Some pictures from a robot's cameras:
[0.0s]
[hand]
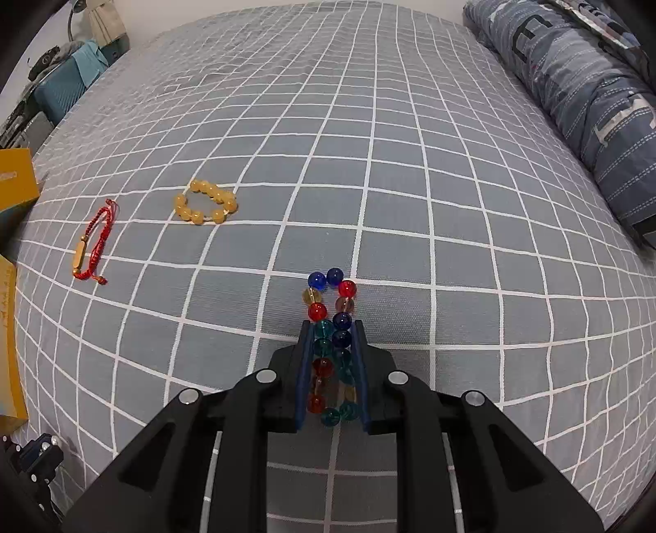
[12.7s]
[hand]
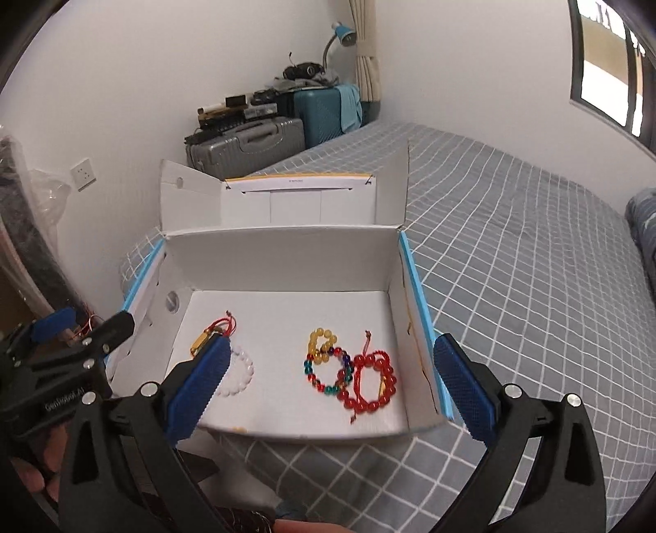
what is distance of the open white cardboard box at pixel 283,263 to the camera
Approximately 34.6 cm
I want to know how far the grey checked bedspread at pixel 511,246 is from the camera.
Approximately 49.8 cm
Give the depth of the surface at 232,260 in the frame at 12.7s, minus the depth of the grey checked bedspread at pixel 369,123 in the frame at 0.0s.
11.1 cm
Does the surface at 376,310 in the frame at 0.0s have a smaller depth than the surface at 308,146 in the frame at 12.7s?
Yes
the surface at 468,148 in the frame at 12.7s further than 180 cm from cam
No
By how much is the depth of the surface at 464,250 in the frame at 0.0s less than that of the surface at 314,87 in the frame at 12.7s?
75.7 cm
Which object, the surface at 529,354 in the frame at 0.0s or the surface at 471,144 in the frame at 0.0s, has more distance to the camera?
The surface at 471,144 in the frame at 0.0s
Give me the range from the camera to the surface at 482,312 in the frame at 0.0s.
Approximately 13.9 cm
